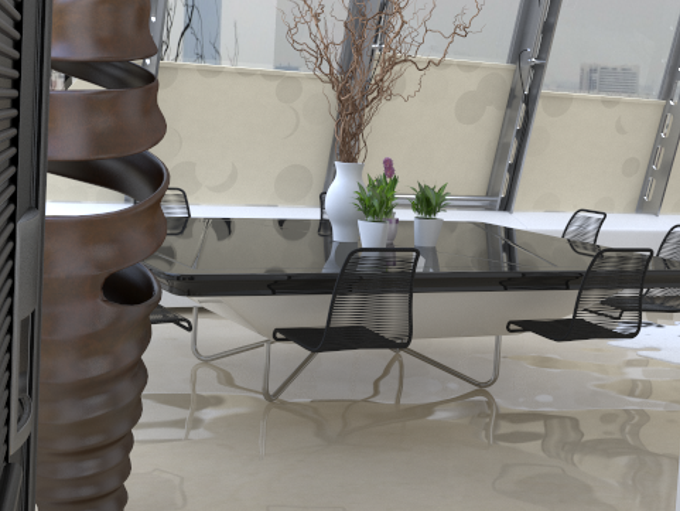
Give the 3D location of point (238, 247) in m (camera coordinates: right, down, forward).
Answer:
(-0.51, -0.04, 6.37)

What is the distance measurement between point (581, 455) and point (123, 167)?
8.22 feet

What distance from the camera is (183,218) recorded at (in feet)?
25.4

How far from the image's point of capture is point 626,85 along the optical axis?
10.5m

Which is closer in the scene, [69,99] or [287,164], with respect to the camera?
[69,99]

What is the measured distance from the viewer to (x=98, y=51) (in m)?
3.95

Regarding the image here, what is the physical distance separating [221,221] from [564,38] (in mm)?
3804

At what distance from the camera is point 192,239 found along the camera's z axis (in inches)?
259

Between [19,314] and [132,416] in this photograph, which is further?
[132,416]

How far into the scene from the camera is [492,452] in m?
5.58

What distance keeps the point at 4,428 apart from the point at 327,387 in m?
4.66

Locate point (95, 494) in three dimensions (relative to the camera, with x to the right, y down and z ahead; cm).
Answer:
(-78, 77, 415)

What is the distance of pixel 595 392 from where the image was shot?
22.6 ft

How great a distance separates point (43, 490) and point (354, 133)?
10.5 ft

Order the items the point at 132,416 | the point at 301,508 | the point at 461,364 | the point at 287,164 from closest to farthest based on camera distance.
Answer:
the point at 132,416 → the point at 301,508 → the point at 461,364 → the point at 287,164

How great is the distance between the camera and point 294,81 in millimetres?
9196

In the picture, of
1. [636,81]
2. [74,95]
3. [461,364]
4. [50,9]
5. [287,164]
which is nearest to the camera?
[50,9]

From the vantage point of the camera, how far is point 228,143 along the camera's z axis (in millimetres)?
9195

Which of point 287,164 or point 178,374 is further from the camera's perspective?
point 287,164

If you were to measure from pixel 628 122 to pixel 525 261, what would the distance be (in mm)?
4584

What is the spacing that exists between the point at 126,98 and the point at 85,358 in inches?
32.7

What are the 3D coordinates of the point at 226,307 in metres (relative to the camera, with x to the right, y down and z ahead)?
(-0.53, 0.25, 6.02)

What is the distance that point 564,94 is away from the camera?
10179mm
